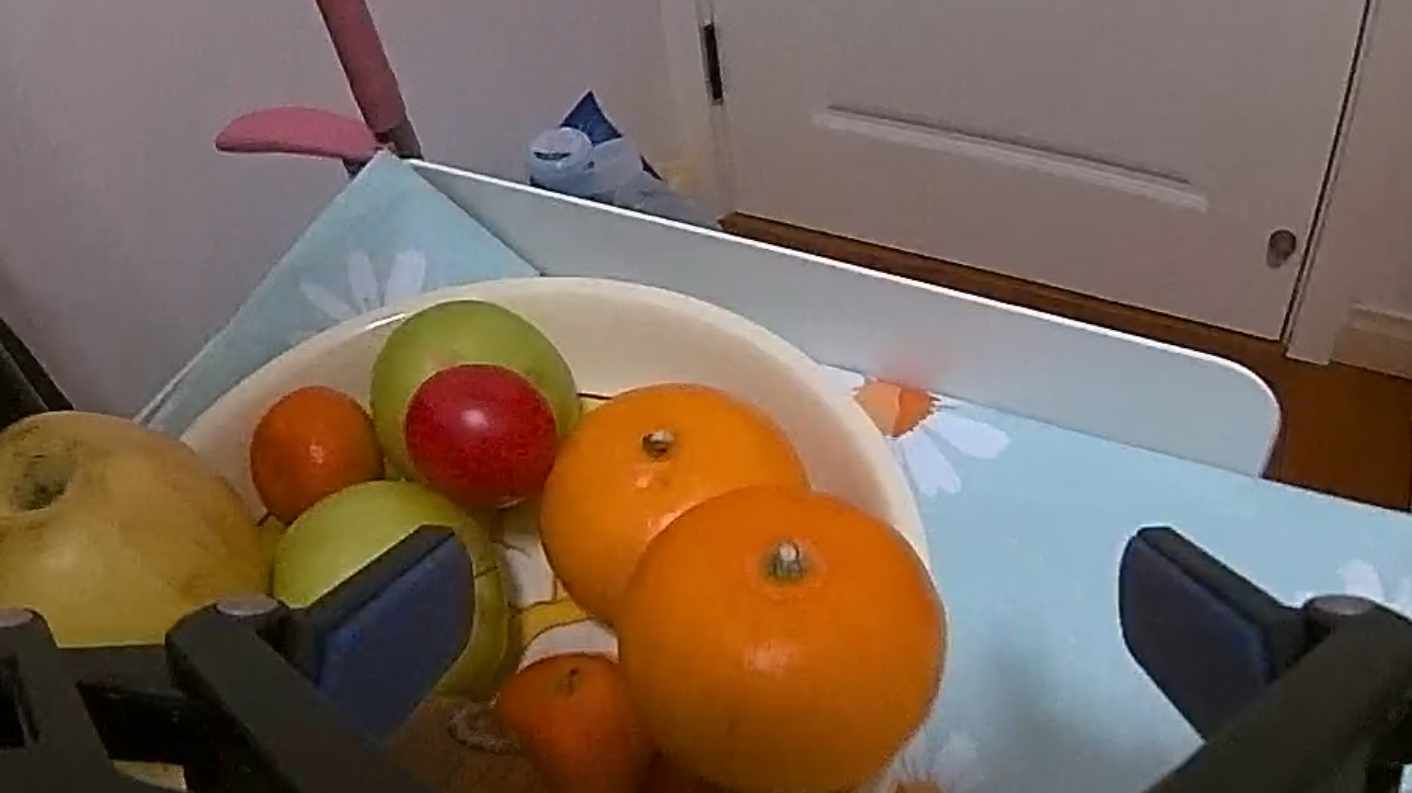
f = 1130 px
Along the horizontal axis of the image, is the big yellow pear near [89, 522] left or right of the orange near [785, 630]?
left
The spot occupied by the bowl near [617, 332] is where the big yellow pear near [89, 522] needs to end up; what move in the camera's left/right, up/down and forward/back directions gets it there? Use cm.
8.3 to the right; 3.0 up; 12.8 forward
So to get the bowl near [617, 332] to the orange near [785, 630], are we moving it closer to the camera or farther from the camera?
closer
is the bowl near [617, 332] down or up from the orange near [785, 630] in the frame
up
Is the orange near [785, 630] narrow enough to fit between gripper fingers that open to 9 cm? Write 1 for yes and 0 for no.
1
